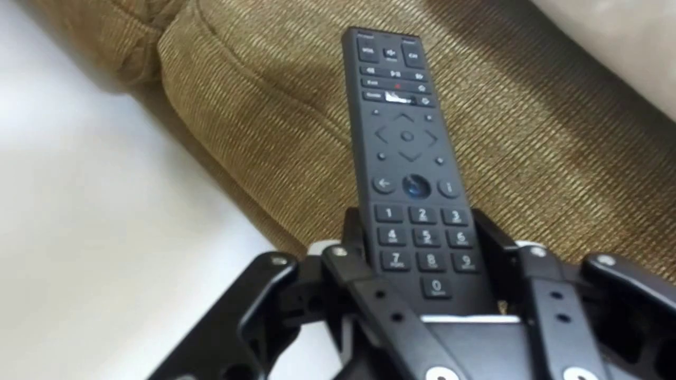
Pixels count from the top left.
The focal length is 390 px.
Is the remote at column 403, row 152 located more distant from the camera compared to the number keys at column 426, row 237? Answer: yes
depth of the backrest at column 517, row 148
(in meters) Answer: 0.266 meters
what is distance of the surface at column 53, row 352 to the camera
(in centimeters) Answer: 39.7 centimeters
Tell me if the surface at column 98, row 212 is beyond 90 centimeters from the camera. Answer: no
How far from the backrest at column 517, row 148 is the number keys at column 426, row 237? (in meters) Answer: 0.159 meters
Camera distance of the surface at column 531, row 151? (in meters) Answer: 0.265 meters
